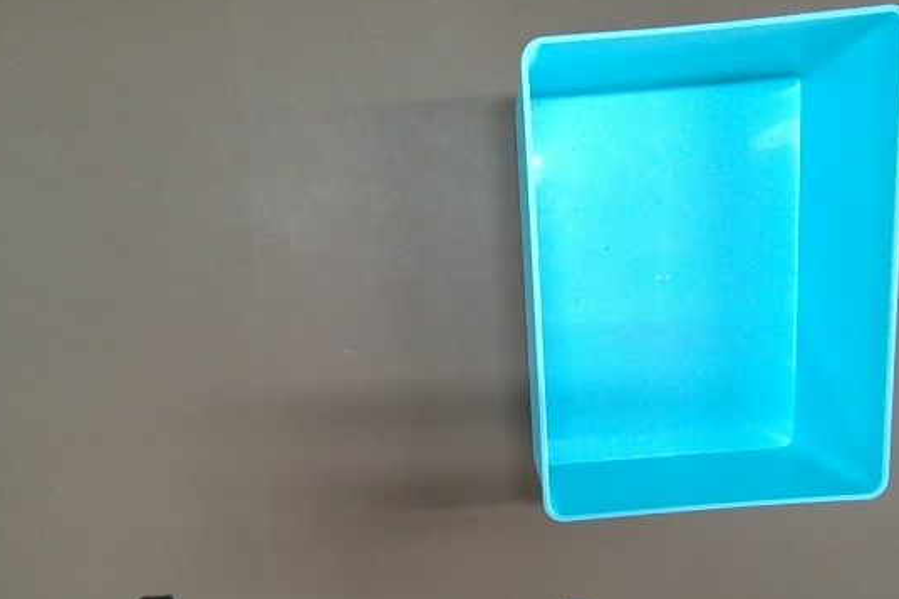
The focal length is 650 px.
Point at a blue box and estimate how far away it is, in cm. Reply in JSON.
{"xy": [710, 168], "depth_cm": 51.1}
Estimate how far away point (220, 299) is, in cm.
53.4
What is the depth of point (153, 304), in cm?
53.6
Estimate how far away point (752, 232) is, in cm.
51.9
